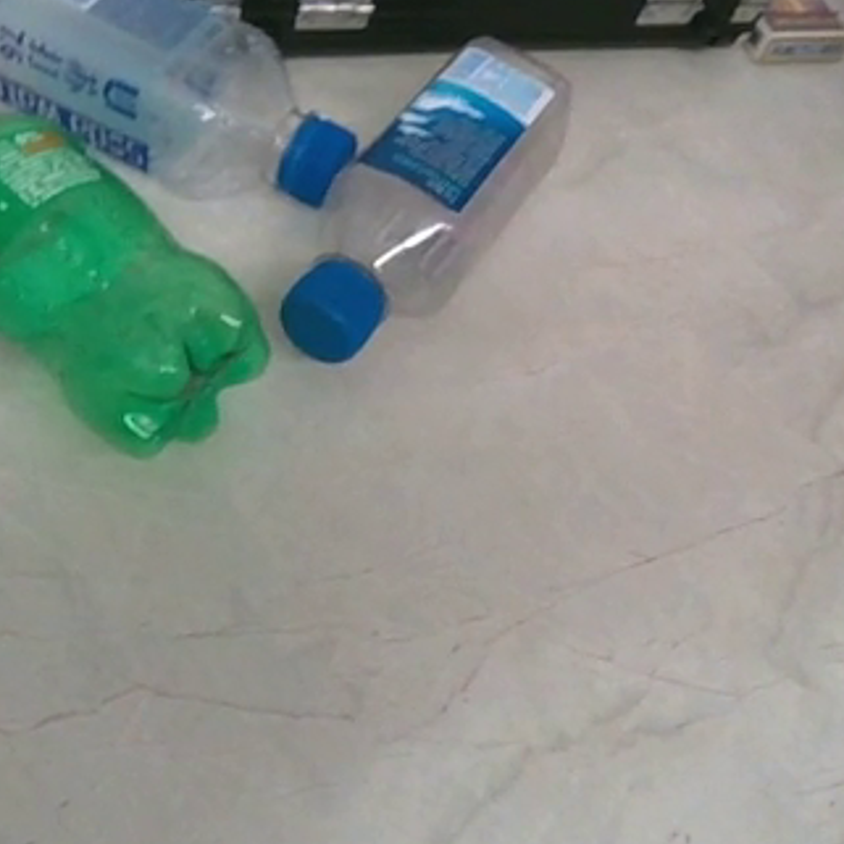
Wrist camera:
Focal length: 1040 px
> To increase the gap between the green bottle at (67,274) and the blue cap at (335,311) by moving only the green bottle at (67,274), do I sweep it left or right in the image?
left
> When the blue label at (132,61) is dragged toward the photo's centre, which side of it trails, right or left?
left
> Which of the image's two halves, left or right, should you print if you want the blue label at (132,61) in the print?
left
> Passing an item from the spot of the blue cap at (335,311) to the spot of the green bottle at (67,274), which image direction does it move: right or left?
left
> A caption banner slides in from one edge of the photo. From which edge, bottom or top, must it come to cover the blue label at (132,61) before the green bottle at (67,274)?
top
